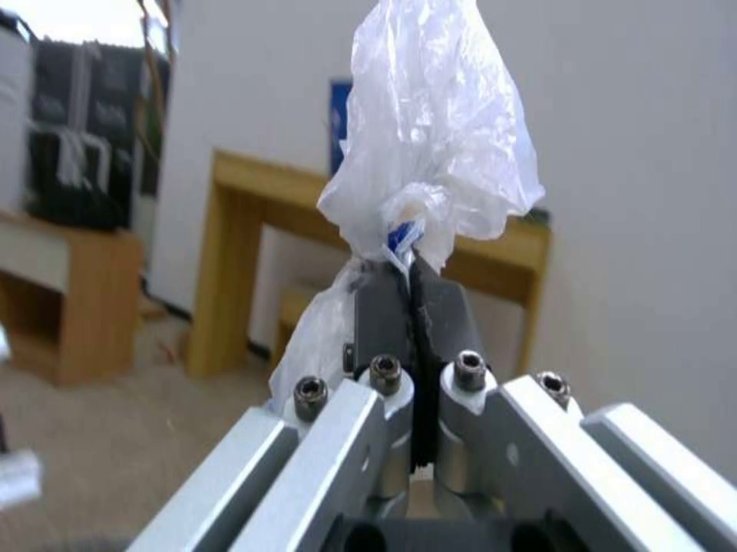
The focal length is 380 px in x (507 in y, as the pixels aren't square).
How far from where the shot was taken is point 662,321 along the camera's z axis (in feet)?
4.61

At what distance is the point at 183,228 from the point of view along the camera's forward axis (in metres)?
2.10

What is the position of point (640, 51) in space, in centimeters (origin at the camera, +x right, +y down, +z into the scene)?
(101.4, -63.2, 139.4)

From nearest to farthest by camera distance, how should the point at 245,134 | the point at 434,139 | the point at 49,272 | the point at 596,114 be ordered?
1. the point at 434,139
2. the point at 49,272
3. the point at 596,114
4. the point at 245,134

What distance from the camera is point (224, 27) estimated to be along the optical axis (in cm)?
194.0

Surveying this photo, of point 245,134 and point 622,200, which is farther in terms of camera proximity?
point 245,134

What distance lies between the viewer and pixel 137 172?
242.1cm

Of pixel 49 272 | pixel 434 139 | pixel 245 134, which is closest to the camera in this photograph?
pixel 434 139

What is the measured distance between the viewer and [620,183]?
1.44 meters

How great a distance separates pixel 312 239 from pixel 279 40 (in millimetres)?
750

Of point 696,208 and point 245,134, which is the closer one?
point 696,208

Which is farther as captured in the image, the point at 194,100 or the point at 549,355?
the point at 194,100

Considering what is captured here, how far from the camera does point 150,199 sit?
2384 millimetres

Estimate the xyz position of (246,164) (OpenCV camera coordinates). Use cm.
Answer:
(-49.7, -33.8, 150.3)

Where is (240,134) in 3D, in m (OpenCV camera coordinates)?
(-0.670, -0.551, 1.930)

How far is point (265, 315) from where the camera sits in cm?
202.9

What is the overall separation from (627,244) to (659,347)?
316 millimetres

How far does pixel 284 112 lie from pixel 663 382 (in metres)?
1.83

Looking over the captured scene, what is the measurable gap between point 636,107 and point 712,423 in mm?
917

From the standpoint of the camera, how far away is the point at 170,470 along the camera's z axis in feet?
3.61

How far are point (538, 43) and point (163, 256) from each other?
2.09 metres

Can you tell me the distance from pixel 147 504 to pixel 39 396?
0.59 meters

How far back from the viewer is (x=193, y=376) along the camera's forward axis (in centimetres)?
162.9
